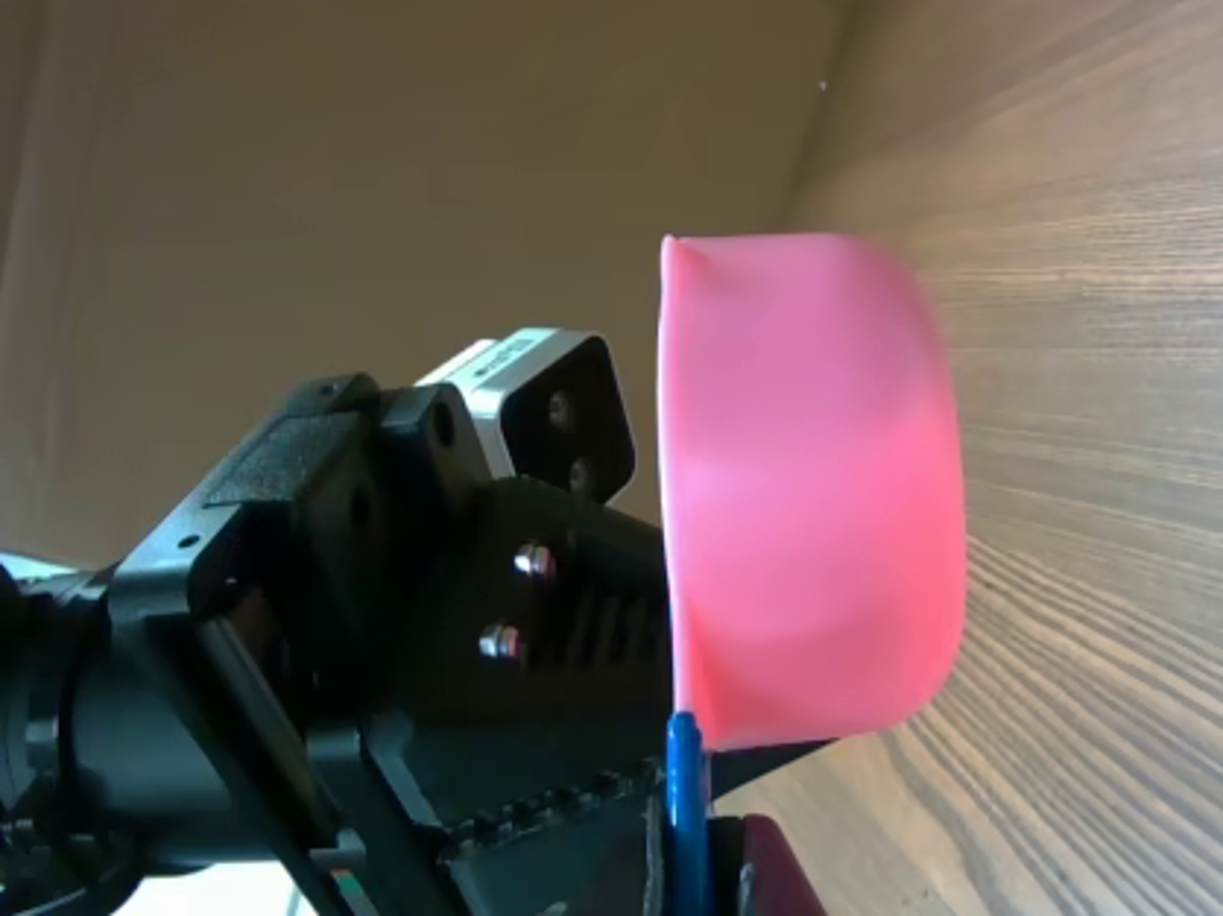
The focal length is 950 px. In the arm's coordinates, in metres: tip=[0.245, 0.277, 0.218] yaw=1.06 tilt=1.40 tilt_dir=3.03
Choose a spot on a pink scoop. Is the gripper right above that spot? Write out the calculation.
Pink scoop: at (814, 531)
Where the gripper would land: right of the image
Gap right in the image ~ 0.019 m (measured in the arm's xy plane; from this camera angle, the point appears left of the landing spot)
Gap up in the image ~ 0.029 m
Image right, in the arm's axes = (cos(yaw), sin(yaw)) = (cos(1.06), sin(1.06)) = (0.489, 0.872)
Image up, in the arm's axes = (-sin(yaw), cos(yaw)) = (-0.872, 0.489)
Move = gap right * image right + gap up * image up = 0.019 * (0.489, 0.872) + 0.029 * (-0.872, 0.489) = (-0.016, 0.031) m
Goal = tip + move = (0.245, 0.277) + (-0.016, 0.031) = (0.229, 0.308) m
Distance to move = sqrt((-0.016)**2 + 0.031**2) = 0.035 m
Lined up (within 0.02 m)? 0.035 >= 0.02, so no
